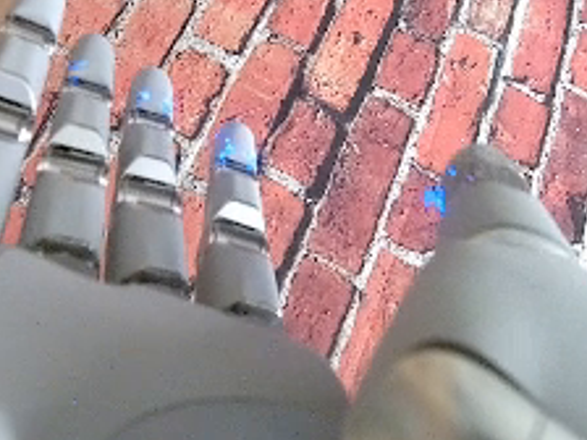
Query: hey which is further back, the surface at 279,179 or the surface at 564,124
Result: the surface at 564,124
Query: Tell me the distance from the viewpoint to the surface at 465,129.
Result: 26.4 in
Query: Taking depth into account, what's the distance between the surface at 297,307 and the surface at 564,124?
Result: 15.3 in
Query: Range to the surface at 394,163?
Result: 24.9 in
